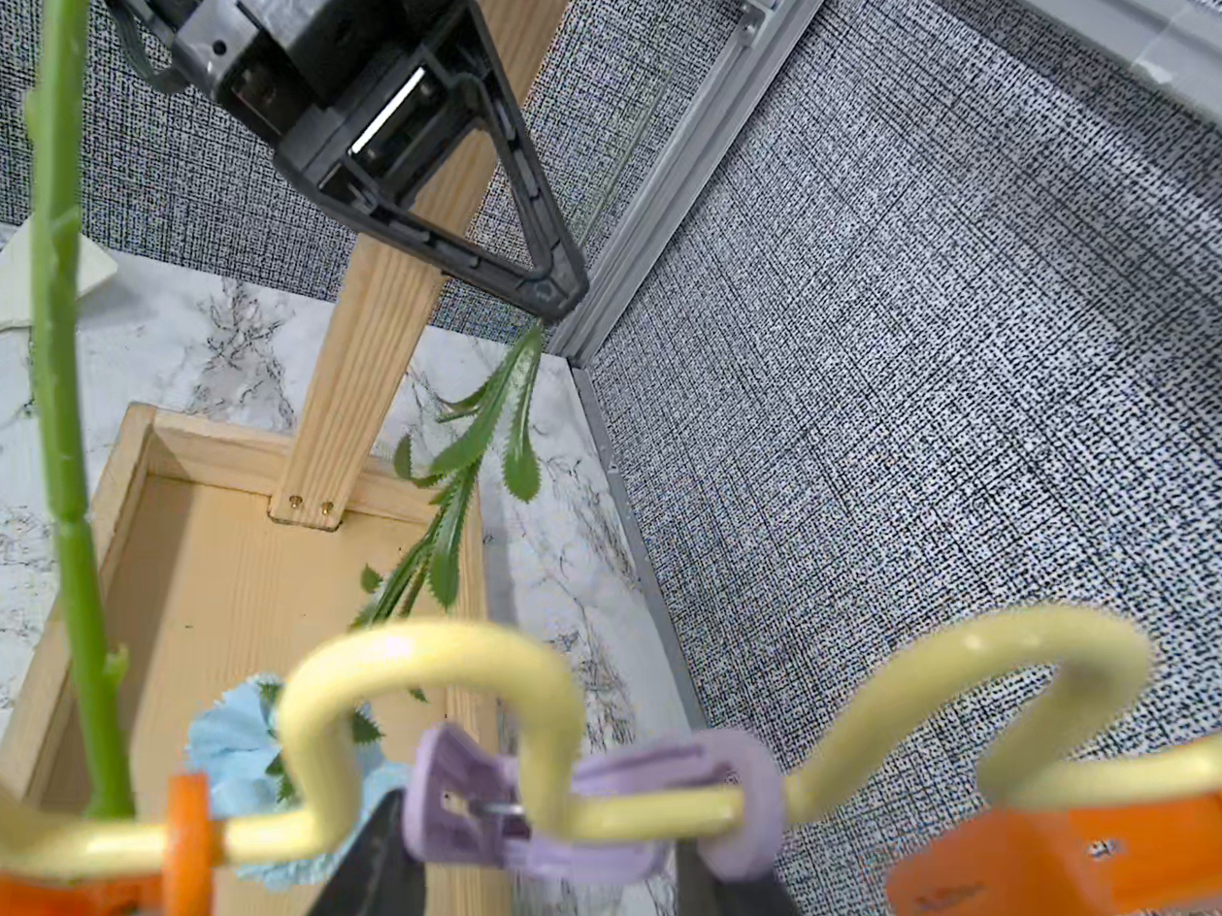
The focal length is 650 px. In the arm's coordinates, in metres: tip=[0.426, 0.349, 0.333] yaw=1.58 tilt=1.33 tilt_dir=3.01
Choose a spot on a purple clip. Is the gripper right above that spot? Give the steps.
Purple clip: pixel (627, 861)
Going straight down, the gripper lands at: (552, 828)
Gap right in the image: about 0.007 m
Gap up in the image: about -0.005 m
Image right, in the arm's axes = (cos(yaw), sin(yaw)) = (cos(1.58), sin(1.58)) = (-0.009, 1.000)
Image up, in the arm's axes = (-sin(yaw), cos(yaw)) = (-1.000, -0.009)
Move = gap right * image right + gap up * image up = 0.007 * (-0.009, 1.000) + (-0.005) * (-1.000, -0.009) = (0.005, 0.007) m
Target = tip + move = (0.426, 0.349) + (0.005, 0.007) = (0.431, 0.356) m
Length of the move = sqrt(0.005^2 + 0.007^2) = 0.009 m
Lined up (within 0.02 m)? 0.009 < 0.02, so yes
